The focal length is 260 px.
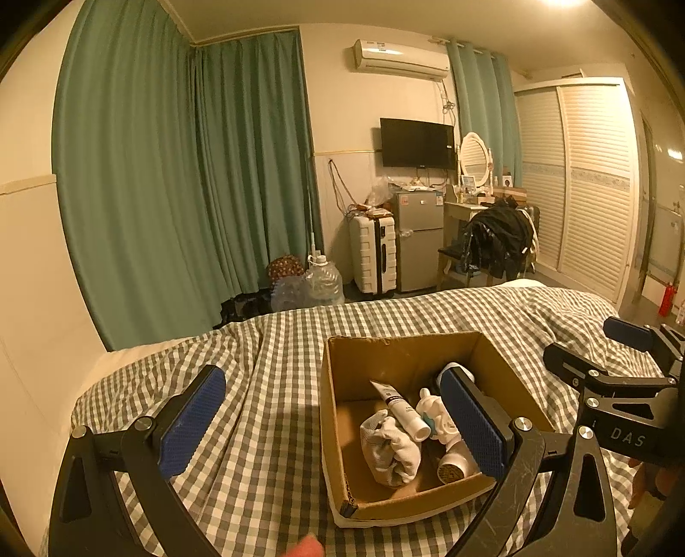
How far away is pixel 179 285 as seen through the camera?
1.239 metres

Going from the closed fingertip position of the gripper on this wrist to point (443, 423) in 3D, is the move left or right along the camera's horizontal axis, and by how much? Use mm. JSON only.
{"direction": "right", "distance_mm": 113}

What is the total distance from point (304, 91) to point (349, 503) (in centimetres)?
238.2

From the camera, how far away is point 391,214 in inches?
71.67

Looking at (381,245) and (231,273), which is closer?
(381,245)

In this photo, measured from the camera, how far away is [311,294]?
166.6 cm

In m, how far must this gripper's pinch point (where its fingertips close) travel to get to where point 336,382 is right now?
0.192

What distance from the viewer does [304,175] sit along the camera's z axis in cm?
206.7

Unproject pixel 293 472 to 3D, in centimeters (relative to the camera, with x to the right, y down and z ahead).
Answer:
(-4.3, 19.8, 24.0)

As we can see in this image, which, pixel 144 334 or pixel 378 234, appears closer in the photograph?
pixel 144 334

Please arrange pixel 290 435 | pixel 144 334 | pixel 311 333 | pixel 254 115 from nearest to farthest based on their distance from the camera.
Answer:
pixel 290 435
pixel 311 333
pixel 144 334
pixel 254 115

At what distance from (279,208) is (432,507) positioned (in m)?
2.272

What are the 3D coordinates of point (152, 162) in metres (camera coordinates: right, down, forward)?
(-0.911, -0.657, 0.976)

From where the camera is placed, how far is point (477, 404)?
0.274 ft

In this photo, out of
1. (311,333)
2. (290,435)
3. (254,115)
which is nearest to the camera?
(290,435)

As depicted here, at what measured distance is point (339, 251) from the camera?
7.443 feet

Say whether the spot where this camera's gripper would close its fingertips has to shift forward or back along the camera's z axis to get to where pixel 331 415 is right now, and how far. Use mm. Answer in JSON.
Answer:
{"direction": "forward", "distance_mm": 70}

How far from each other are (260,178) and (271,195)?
0.583 feet

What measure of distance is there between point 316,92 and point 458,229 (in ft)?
5.449

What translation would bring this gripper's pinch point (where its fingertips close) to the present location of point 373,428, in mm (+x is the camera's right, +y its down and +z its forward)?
(42, 105, 114)

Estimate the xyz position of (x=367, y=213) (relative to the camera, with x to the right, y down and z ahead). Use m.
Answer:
(0.254, -0.582, 1.861)

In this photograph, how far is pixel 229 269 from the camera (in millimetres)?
2126

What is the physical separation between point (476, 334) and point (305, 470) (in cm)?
27.3

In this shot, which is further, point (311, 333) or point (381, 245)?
point (381, 245)

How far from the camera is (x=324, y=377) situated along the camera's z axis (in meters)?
0.249

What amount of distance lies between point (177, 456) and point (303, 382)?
1.058 feet

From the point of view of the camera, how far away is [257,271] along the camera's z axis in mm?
2285
